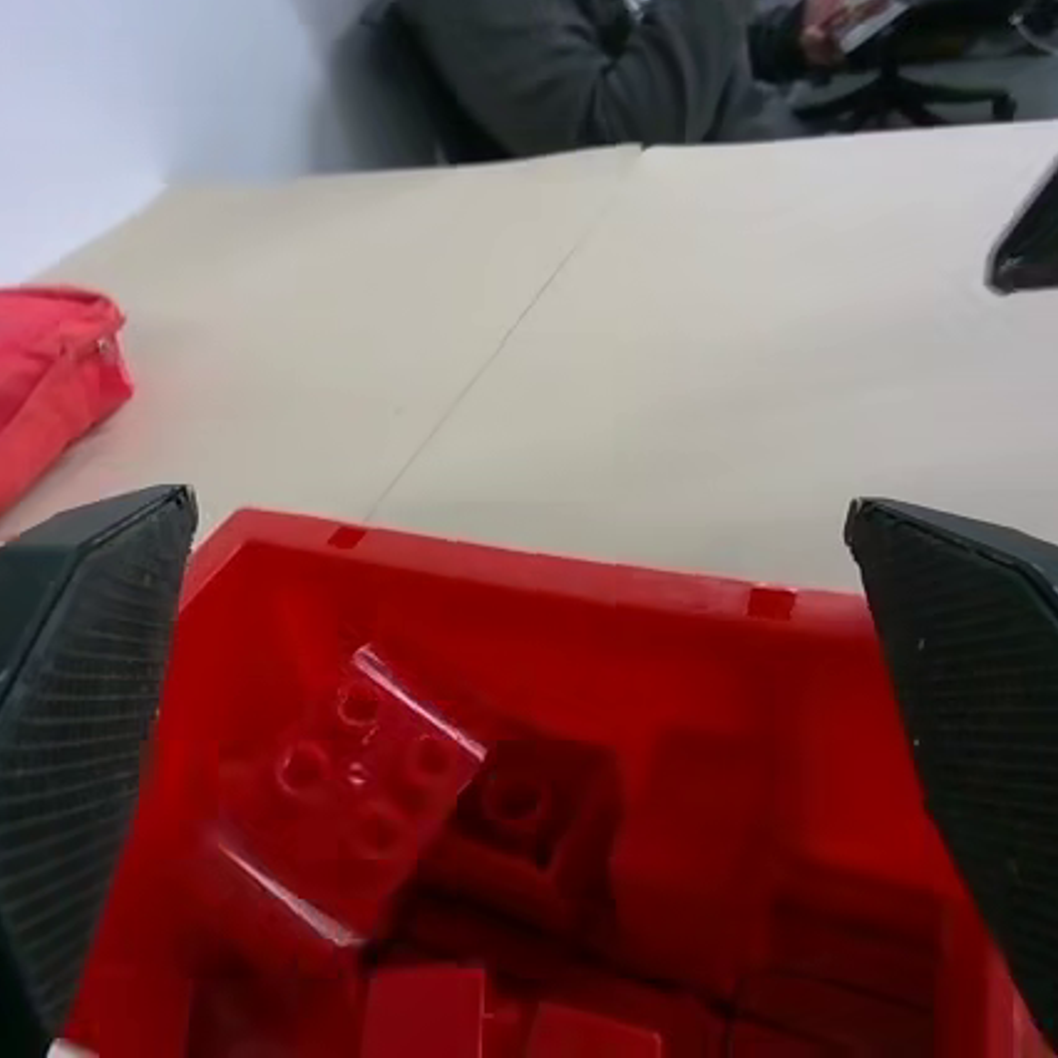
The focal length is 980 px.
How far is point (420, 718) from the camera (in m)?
0.20
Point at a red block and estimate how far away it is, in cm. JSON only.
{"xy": [525, 845], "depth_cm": 18.5}
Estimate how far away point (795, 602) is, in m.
0.17
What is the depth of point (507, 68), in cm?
85.3
